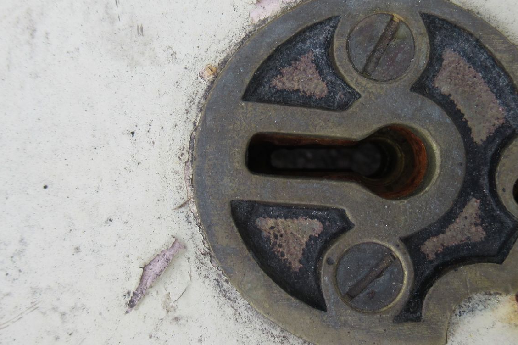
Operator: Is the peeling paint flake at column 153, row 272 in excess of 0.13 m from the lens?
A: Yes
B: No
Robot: B
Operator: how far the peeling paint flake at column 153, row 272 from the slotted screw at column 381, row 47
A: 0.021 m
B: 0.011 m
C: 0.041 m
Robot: C
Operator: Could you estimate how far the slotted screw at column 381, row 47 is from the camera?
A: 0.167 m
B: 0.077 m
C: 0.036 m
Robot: B
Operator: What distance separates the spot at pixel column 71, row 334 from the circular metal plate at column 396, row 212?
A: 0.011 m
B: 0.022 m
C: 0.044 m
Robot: C
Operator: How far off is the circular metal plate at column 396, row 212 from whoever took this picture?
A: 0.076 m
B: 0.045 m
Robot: A
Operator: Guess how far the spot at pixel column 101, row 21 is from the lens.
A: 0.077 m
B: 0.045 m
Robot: A
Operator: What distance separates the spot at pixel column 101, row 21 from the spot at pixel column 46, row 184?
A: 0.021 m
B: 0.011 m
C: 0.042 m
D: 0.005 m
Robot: A
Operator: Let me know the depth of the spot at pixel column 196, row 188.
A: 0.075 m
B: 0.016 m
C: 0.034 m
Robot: A
